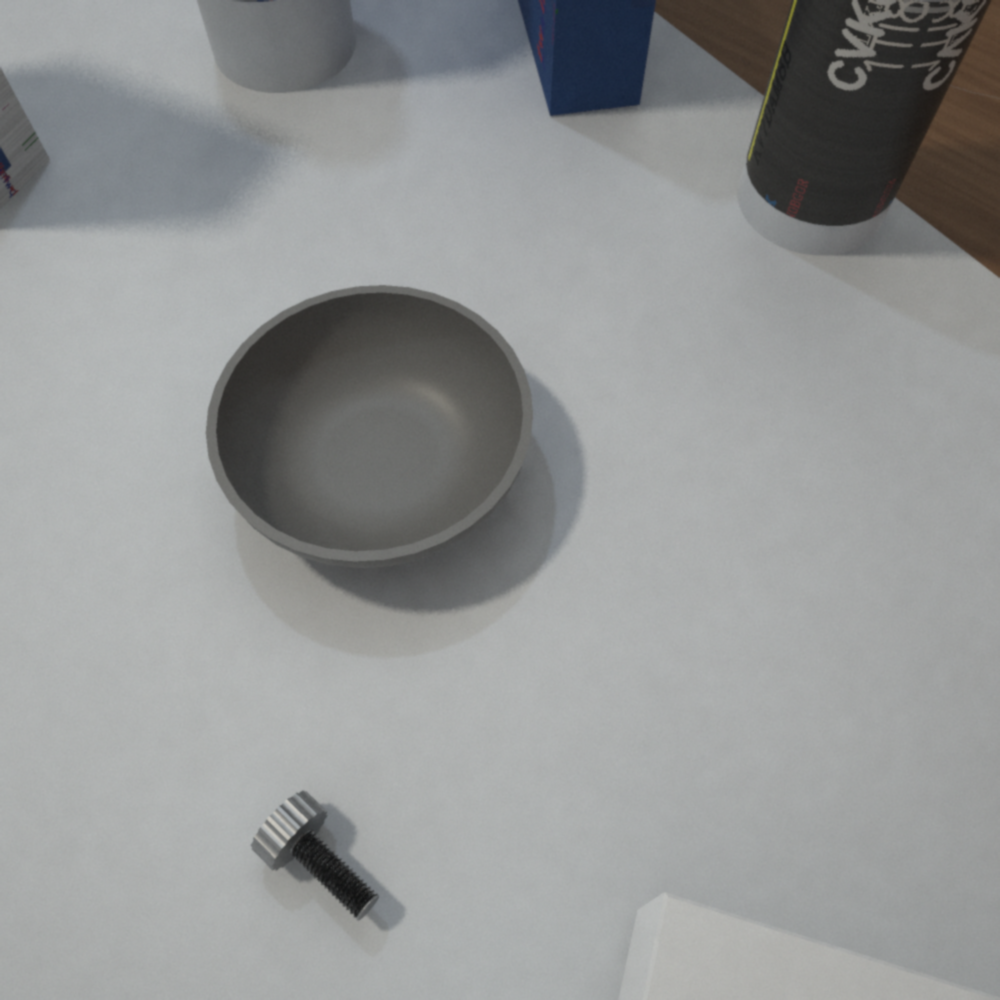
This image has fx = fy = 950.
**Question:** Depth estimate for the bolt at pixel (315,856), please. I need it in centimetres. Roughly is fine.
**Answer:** The z-distance from the camera to the bolt at pixel (315,856) is 24 cm.

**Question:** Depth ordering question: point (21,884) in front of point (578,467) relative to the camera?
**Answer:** Yep.

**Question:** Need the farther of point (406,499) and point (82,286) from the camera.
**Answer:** Out of point (406,499) and point (82,286), the one further from the camera is point (82,286).

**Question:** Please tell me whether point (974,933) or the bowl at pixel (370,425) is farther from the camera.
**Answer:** Of point (974,933) and the bowl at pixel (370,425), the one with the larger depth is the bowl at pixel (370,425).

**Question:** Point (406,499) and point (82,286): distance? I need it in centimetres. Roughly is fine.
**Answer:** In the real scene, point (406,499) and point (82,286) are separated by 15 cm, point to point.

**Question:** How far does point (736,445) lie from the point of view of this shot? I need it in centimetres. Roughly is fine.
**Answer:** From where the picture was taken, point (736,445) is about 31 cm away.

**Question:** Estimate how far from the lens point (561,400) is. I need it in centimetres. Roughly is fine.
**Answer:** From the viewpoint of this photo, point (561,400) is 32 cm away.

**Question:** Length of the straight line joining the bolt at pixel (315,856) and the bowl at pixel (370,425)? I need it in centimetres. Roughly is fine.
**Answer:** The bolt at pixel (315,856) and the bowl at pixel (370,425) are 13 cm apart.

